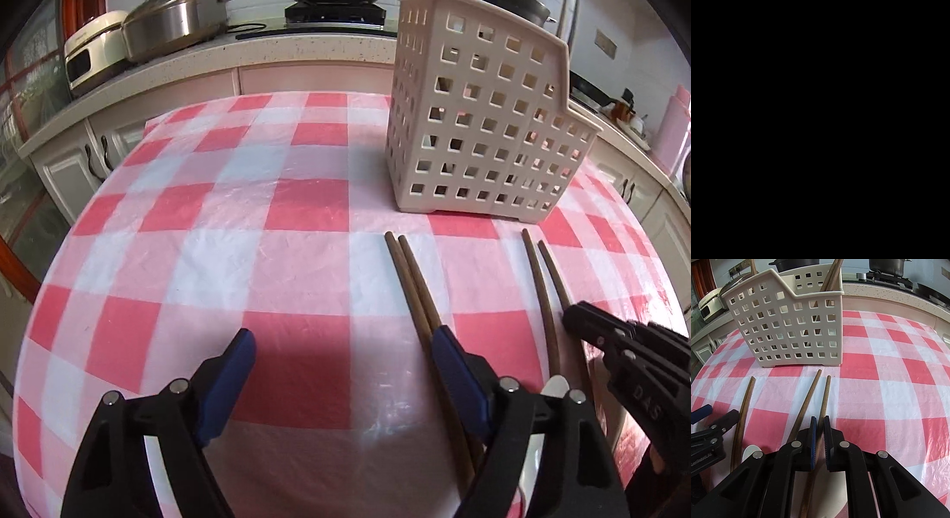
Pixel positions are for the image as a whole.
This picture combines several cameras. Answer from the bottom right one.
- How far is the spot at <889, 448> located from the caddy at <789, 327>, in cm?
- Approximately 17.8 cm.
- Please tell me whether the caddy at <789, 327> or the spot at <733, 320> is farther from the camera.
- That's the spot at <733, 320>.
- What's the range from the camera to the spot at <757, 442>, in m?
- Looks like 0.123 m.
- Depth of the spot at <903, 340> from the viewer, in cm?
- Estimated at 21.3 cm.
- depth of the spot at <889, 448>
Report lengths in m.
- The depth is 0.103 m.
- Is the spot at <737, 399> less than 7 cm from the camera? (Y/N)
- N
